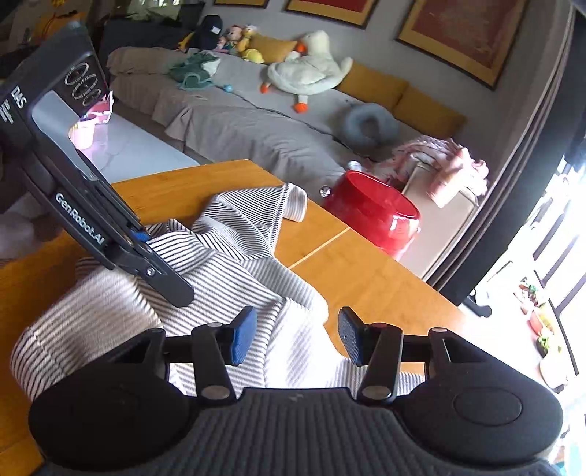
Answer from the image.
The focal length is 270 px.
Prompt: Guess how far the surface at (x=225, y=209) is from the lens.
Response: 0.339 m.

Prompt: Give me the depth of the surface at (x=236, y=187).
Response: 0.453 m.

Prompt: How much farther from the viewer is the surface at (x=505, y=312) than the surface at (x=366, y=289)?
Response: 1.368 m.

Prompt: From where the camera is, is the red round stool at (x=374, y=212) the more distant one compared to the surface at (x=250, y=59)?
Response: No.

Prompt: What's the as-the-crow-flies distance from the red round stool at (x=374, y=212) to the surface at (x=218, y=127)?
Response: 0.900 m.

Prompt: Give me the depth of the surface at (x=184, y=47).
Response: 1.840 m.

